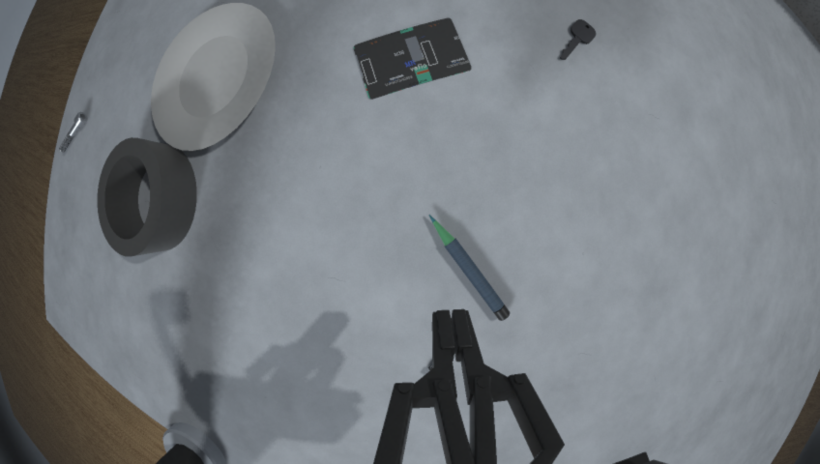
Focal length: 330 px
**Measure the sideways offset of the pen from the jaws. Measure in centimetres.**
2.9 centimeters right

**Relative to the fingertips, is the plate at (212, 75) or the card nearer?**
The card

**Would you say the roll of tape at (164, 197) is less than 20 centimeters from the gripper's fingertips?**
No

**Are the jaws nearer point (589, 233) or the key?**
Point (589, 233)

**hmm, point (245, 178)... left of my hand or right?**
Left

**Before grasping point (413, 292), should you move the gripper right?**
No

